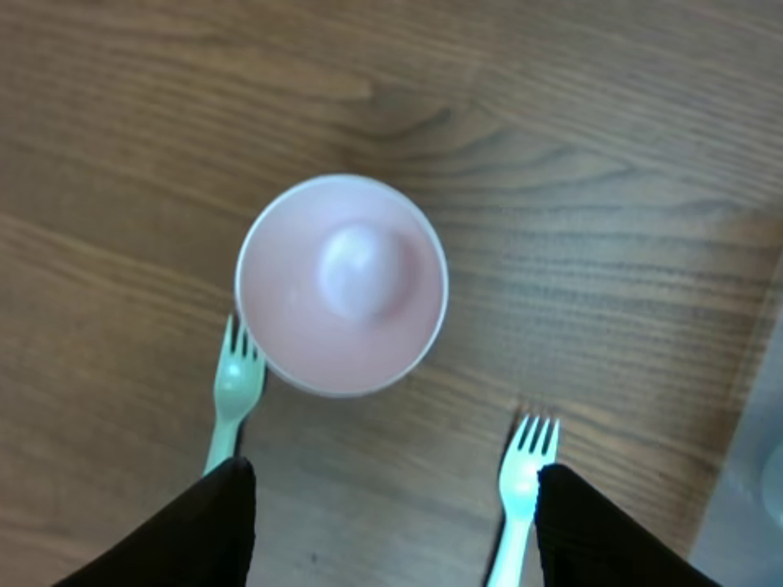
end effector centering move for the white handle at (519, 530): right 6.2 cm, down 15.4 cm
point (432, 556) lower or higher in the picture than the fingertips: lower
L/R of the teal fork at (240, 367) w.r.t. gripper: left
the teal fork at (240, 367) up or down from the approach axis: down
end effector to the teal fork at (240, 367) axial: 15.8 cm
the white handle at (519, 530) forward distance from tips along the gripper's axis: 11.9 cm
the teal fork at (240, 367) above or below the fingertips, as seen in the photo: above
